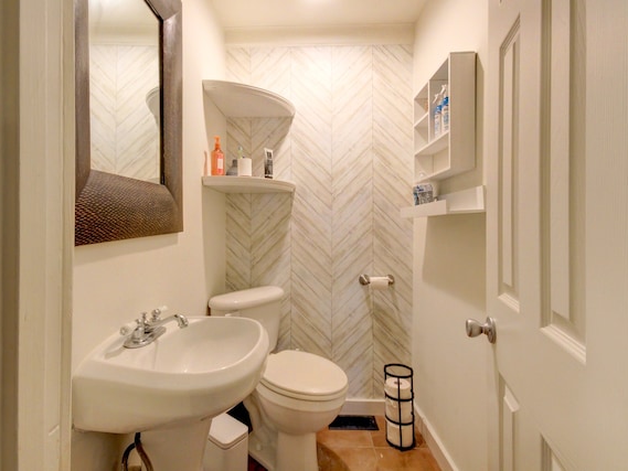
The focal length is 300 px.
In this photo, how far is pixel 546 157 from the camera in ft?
1.75

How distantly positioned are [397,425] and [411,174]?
1.44 m

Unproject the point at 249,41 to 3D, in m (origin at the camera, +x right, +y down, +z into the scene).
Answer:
(-0.41, -1.25, 1.91)

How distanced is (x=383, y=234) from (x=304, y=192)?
57 centimetres

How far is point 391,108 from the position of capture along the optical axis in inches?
74.0

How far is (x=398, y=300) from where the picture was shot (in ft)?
6.18

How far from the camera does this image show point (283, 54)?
6.23ft

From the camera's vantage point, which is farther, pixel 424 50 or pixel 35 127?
pixel 424 50

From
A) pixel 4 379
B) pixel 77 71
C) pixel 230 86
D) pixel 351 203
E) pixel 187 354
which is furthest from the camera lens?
pixel 351 203

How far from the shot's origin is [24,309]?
11.5 inches

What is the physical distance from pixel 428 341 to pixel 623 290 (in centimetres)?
144

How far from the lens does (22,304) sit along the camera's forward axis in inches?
11.4

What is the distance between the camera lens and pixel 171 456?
35.1 inches

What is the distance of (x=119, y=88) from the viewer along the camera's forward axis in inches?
36.1

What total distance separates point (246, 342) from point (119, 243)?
1.75 ft

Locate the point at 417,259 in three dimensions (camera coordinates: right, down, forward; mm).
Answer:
(628, 147, 1803)

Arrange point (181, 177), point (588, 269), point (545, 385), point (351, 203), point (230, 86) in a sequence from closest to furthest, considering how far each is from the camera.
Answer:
point (588, 269)
point (545, 385)
point (181, 177)
point (230, 86)
point (351, 203)

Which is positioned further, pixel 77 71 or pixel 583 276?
pixel 77 71

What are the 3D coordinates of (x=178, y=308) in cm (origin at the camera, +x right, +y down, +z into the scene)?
(-58, 31, 127)

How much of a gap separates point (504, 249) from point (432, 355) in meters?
1.10

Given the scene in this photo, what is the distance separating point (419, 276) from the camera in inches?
69.8

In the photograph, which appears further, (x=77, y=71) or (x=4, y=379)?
(x=77, y=71)

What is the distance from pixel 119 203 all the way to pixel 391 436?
5.64 feet
